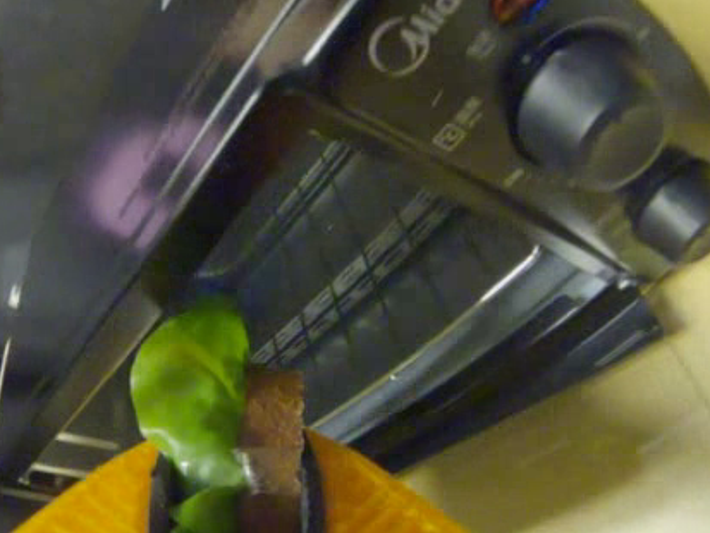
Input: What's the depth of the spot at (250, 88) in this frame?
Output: 9.6 cm
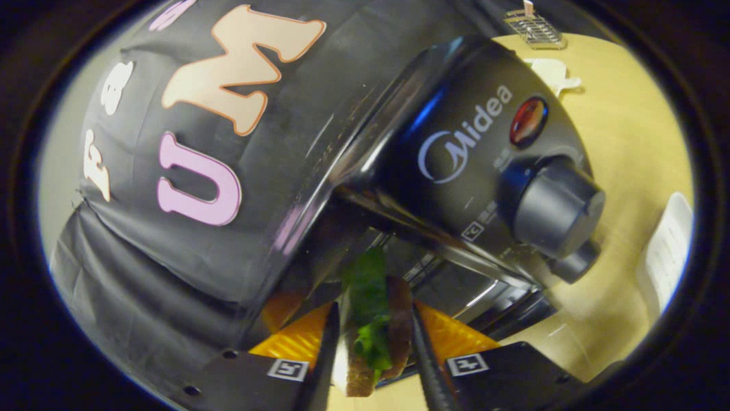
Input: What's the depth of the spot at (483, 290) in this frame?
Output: 17.1 cm
